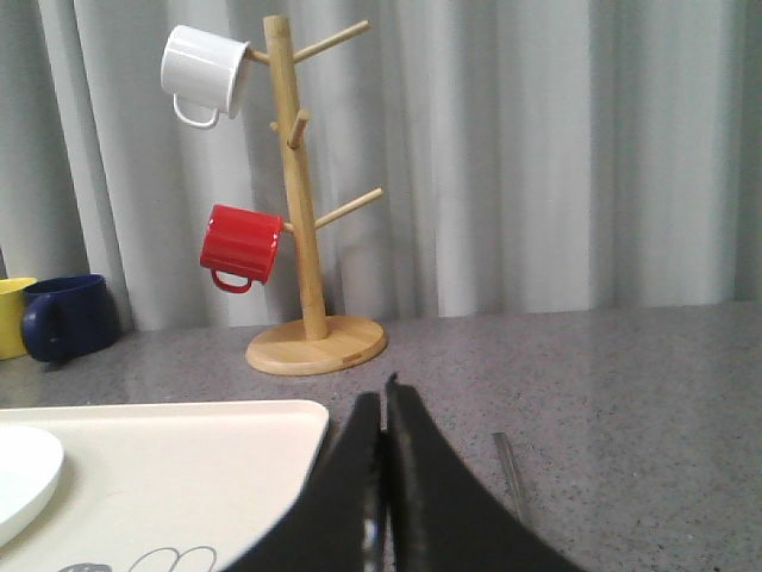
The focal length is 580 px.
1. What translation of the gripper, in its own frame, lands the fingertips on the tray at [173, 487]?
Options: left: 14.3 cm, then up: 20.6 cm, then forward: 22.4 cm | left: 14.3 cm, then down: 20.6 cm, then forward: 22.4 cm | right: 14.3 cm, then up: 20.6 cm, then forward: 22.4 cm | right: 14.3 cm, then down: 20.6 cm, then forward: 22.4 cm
left: 14.3 cm, then down: 20.6 cm, then forward: 22.4 cm
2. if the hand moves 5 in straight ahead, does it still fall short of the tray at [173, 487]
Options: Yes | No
Yes
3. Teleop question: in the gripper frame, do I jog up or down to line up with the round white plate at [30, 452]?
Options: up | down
down
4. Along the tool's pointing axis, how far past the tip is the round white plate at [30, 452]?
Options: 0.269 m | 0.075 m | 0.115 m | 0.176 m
0.269 m
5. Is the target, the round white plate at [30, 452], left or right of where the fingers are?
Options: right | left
left
